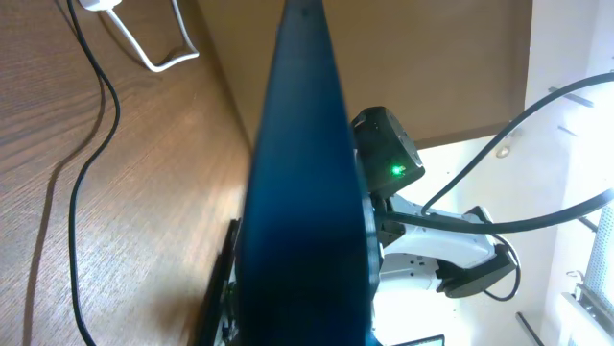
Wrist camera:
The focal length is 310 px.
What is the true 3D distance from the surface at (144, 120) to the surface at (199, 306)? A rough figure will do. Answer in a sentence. The 3D distance between the surface at (144, 120) and the surface at (199, 306) comes to 0.28 metres.
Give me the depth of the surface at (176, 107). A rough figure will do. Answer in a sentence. The range from the camera to the surface at (176, 107) is 0.53 metres.
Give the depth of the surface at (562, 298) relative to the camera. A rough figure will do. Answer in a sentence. The surface at (562, 298) appears at a camera distance of 3.01 metres.
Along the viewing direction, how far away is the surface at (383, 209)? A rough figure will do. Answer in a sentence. The scene depth at the surface at (383, 209) is 0.30 metres.
